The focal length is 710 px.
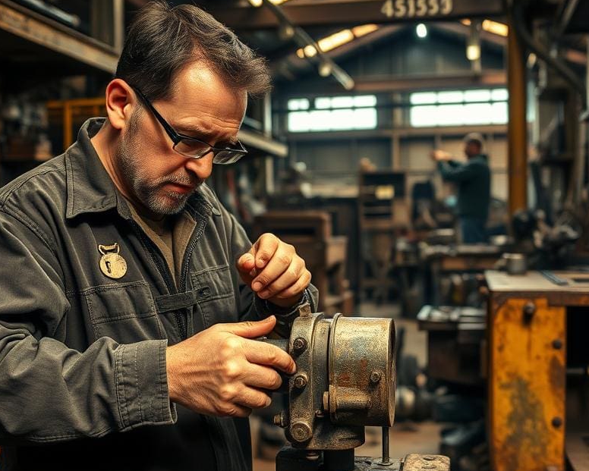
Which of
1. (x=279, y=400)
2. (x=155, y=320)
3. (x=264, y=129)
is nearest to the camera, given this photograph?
(x=155, y=320)

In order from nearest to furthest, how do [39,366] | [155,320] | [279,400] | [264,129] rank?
[39,366]
[155,320]
[279,400]
[264,129]

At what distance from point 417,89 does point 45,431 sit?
1323 centimetres

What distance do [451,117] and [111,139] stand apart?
13163 mm

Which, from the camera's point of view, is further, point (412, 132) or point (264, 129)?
point (412, 132)

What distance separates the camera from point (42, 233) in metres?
1.16

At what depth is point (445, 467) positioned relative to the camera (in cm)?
123

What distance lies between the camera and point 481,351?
9.20 ft

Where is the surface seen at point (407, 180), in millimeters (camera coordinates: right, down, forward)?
(2079, -1021, 13103)

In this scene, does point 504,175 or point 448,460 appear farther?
point 504,175

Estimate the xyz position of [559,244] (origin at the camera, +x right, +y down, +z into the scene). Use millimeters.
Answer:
(1289, 44, 3438)

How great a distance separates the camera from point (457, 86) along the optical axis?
13517 millimetres

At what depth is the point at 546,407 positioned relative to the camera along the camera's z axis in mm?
1946

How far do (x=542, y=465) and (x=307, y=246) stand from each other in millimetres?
3840

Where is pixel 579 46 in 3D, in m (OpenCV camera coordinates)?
(3.88, -2.57, 9.66)

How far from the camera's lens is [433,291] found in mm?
7983

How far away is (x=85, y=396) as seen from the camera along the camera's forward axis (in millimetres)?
1018

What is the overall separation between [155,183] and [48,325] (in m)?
0.31

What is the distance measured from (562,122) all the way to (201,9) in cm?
591

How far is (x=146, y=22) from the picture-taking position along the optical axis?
1.25 m

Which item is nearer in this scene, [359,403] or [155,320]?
[359,403]

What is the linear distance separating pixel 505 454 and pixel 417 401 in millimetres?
2457

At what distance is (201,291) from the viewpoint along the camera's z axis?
53.6 inches
